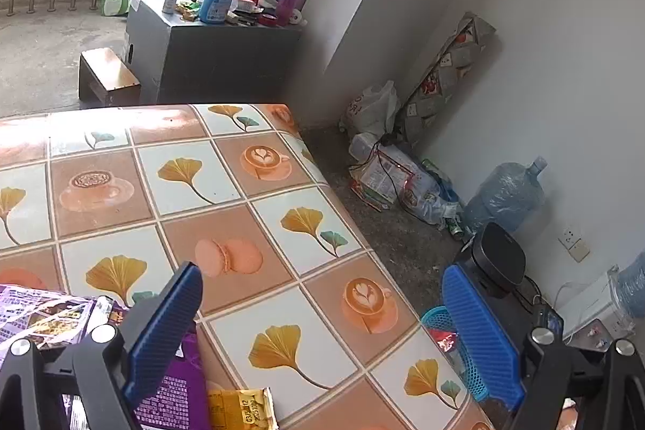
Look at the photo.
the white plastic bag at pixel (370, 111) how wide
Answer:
about 264 mm
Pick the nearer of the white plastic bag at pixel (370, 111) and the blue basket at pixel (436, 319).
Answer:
the blue basket
